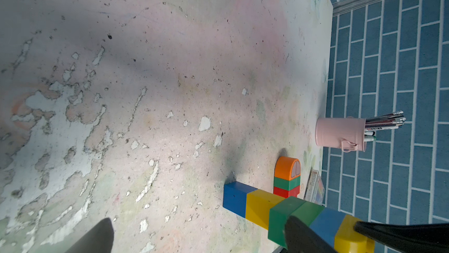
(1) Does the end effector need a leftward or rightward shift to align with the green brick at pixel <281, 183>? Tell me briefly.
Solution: My answer: right.
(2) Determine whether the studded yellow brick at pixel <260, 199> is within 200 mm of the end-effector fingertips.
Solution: yes
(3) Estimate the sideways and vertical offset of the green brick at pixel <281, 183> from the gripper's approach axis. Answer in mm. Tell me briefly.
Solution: The gripper should go 171 mm right and 185 mm down.
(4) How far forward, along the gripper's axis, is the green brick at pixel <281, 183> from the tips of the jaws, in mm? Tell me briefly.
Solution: Around 206 mm to go.
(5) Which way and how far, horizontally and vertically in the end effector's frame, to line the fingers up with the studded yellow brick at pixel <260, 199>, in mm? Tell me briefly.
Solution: Shift 79 mm right and 98 mm down.
